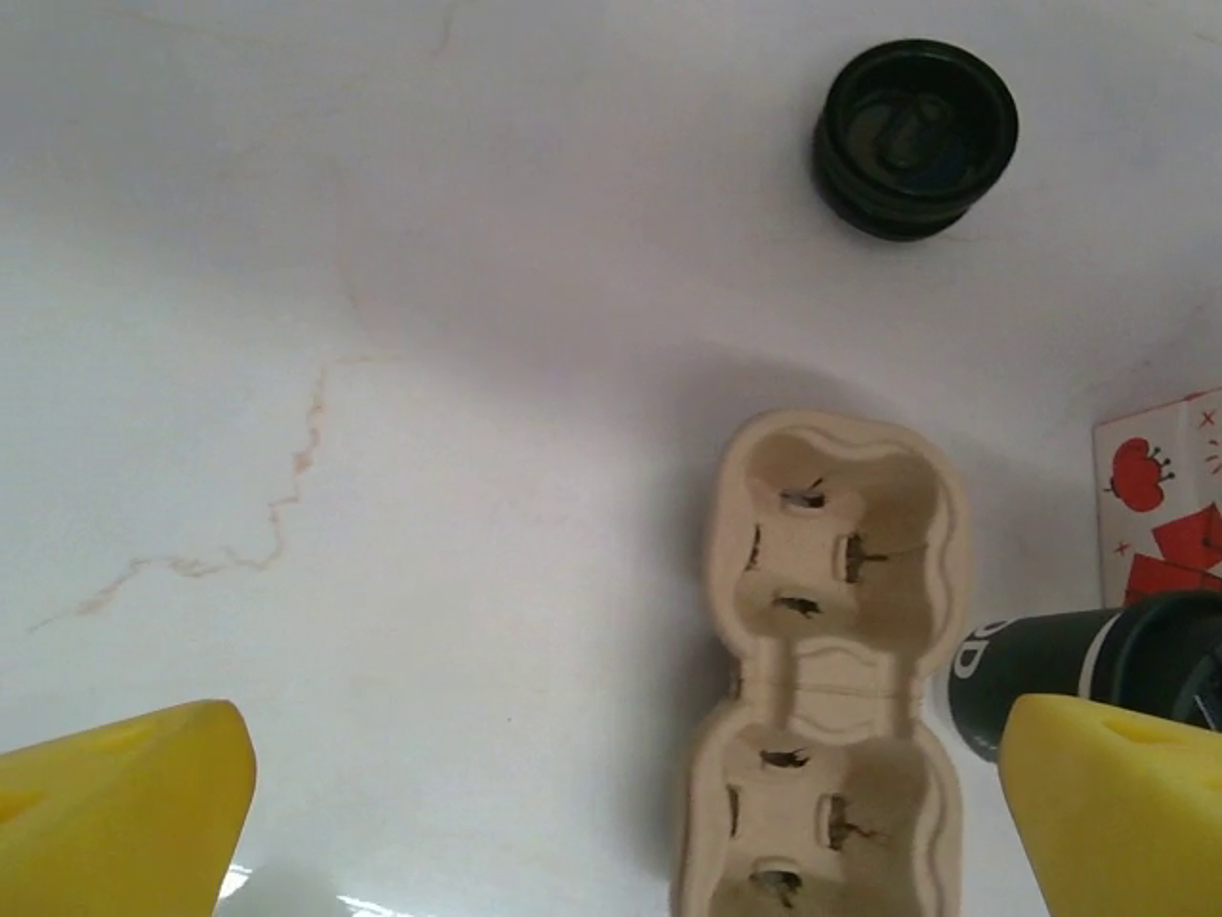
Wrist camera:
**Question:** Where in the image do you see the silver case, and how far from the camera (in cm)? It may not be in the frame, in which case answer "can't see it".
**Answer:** can't see it

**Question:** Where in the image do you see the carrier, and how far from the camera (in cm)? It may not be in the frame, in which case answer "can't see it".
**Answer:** (831, 648), 28 cm

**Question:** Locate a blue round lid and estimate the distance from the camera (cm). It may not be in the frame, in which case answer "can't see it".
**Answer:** can't see it

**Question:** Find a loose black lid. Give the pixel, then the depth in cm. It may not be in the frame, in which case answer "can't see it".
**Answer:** (915, 140), 37 cm

